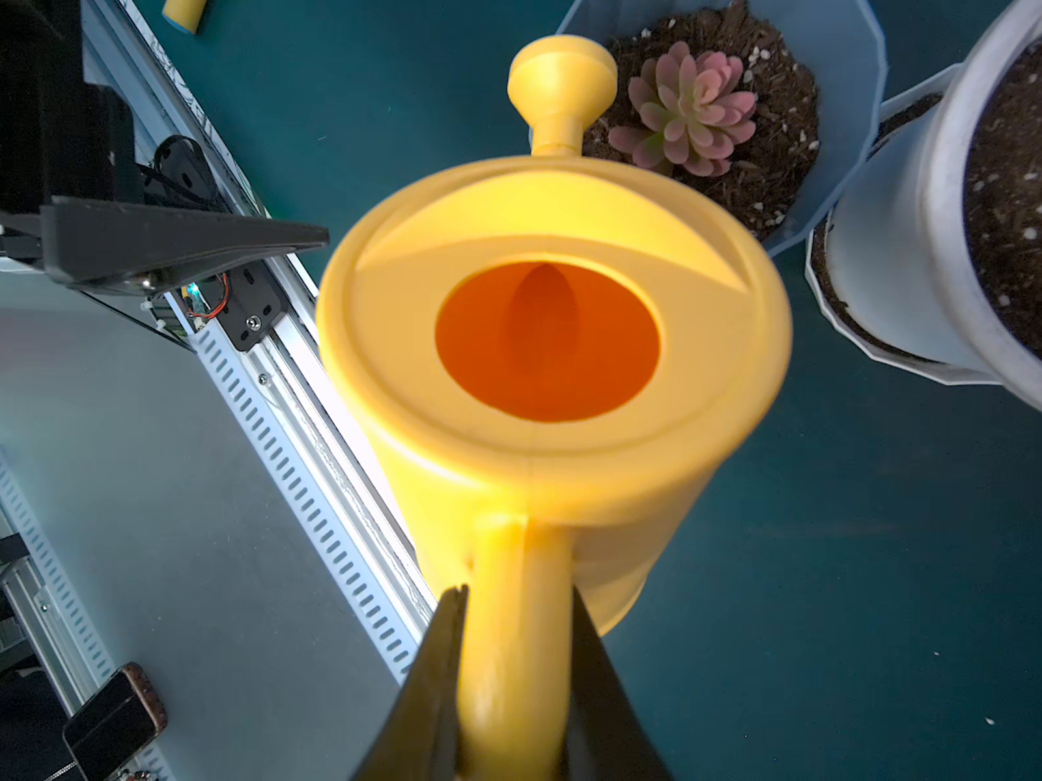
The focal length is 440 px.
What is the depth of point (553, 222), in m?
0.094
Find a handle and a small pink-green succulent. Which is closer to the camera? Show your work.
Handle: at (516, 641), depth ≈ 5.5 cm
Small pink-green succulent: at (694, 112), depth ≈ 20.7 cm
Compare the depths: 5.5 < 20.7
Closer: handle
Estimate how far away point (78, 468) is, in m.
0.508
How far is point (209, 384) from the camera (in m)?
0.442
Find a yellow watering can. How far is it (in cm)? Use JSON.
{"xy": [564, 258], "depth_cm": 9.0}
